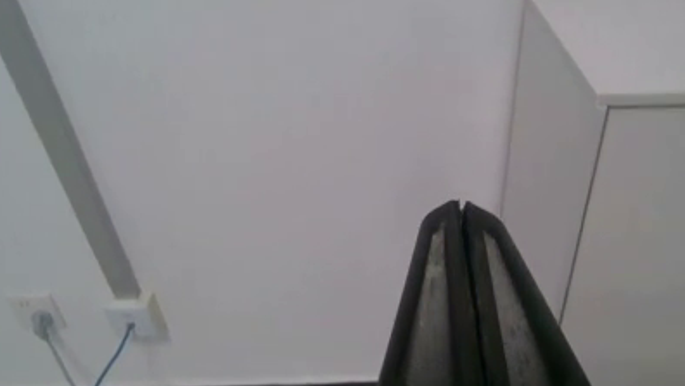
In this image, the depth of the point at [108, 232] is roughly 0.80 metres.
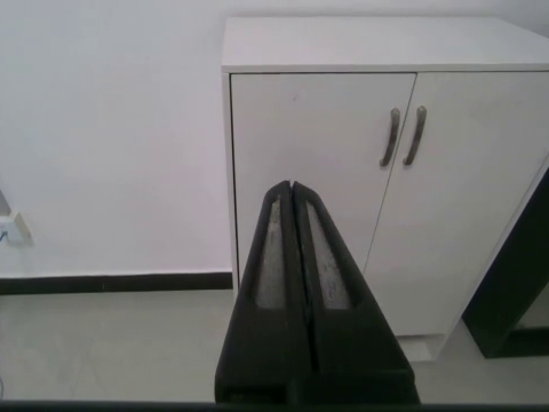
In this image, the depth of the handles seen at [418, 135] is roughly 0.52 metres.
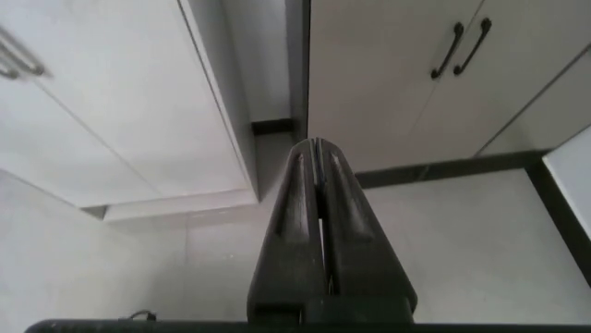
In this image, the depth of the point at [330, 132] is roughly 0.83 metres.
